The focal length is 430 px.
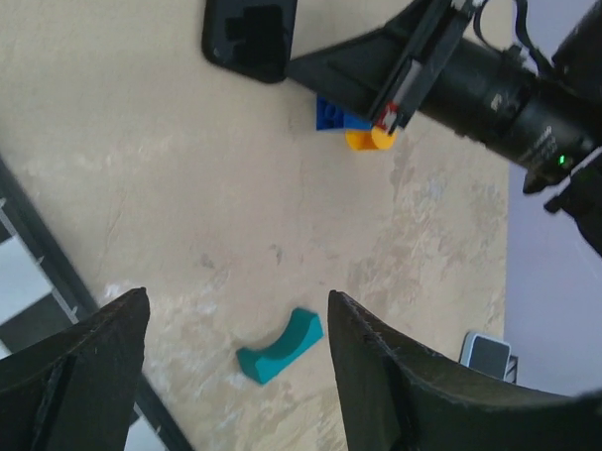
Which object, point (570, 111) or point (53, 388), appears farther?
point (570, 111)

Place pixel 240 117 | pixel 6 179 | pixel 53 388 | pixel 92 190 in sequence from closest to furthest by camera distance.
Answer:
1. pixel 53 388
2. pixel 6 179
3. pixel 92 190
4. pixel 240 117

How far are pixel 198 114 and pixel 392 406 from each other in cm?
26.1

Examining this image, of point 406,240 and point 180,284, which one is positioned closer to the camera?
point 180,284

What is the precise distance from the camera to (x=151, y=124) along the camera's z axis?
0.273 metres

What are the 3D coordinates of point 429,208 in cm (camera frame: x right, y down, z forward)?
(15.4, -2.0, 53.2)

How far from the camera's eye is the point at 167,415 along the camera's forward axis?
28.1 centimetres

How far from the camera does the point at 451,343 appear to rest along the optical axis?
2.016ft

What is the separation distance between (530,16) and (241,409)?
0.654 m

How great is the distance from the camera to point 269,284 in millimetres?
362

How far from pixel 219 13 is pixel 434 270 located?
15.90 inches

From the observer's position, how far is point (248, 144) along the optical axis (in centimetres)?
33.1

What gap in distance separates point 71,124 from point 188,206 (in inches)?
3.70

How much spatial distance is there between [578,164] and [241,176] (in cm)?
22.6

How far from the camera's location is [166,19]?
272 millimetres

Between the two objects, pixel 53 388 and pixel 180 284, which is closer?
pixel 53 388

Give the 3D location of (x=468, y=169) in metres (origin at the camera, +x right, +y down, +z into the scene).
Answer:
(0.221, -0.075, 0.589)

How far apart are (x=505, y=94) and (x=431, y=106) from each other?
44 millimetres

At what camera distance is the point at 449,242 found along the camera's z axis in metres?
0.577

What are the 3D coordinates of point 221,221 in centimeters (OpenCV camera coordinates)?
(-6.1, -0.3, 32.0)

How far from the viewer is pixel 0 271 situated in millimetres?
203

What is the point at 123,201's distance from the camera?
0.265 m

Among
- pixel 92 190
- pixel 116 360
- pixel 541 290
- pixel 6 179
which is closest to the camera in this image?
pixel 116 360
